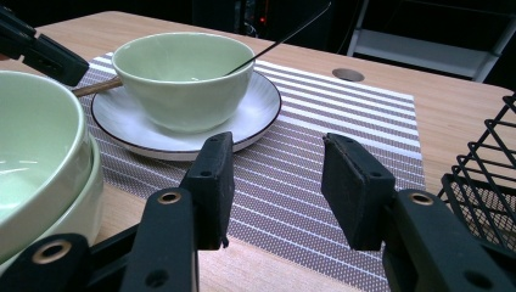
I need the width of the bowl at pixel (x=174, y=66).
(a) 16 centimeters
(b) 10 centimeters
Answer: b
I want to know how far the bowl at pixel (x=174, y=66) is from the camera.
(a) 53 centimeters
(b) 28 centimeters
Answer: b
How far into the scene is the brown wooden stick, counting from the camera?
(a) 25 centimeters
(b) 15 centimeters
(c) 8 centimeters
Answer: a
